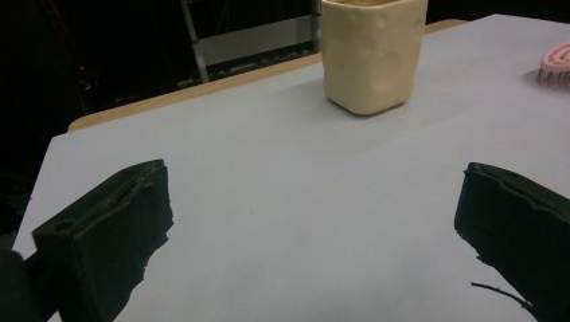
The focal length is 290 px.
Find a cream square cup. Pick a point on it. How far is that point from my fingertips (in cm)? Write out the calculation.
Where the fingertips would meet: at (309, 180), depth ≈ 11.4 cm
Cream square cup: at (373, 28), depth ≈ 25.8 cm
Forward = object depth - fingertip depth = 25.8 - 11.4 = 14.4 cm
Right of the fingertips ≈ 6.9 cm
Down from the fingertips ≈ -12.6 cm
Total distance = √(forward² + right² + down²) = √(14.4² + 6.9² + (-12.6)²) = 20.3 cm
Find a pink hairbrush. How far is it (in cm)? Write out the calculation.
Location: (553, 77)
Opposite edges: (553, 47), (553, 85)
Span in the image = 85 - 47 = 38 px
Actual span ≈ 4.4 cm
Depth = focal length × actual span / span in the image = 290 × 4.4 / 38 = 33.6 cm
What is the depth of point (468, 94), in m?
0.340
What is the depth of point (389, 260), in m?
0.182
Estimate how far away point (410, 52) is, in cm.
29.0
